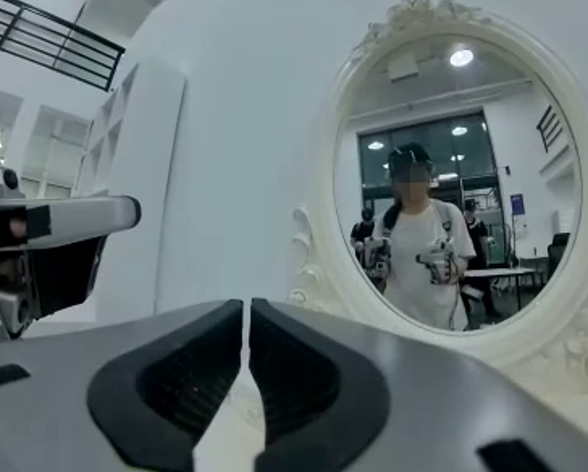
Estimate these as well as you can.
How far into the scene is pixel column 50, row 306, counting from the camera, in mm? That's 142 mm.
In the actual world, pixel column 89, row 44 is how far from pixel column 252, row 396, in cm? Estimated: 414.4 cm.
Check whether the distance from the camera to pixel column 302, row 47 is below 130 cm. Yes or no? yes
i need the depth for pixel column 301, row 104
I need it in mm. Roughly 561 mm.
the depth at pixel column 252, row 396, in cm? It's about 40.4 cm away.
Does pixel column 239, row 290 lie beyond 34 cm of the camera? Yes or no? yes
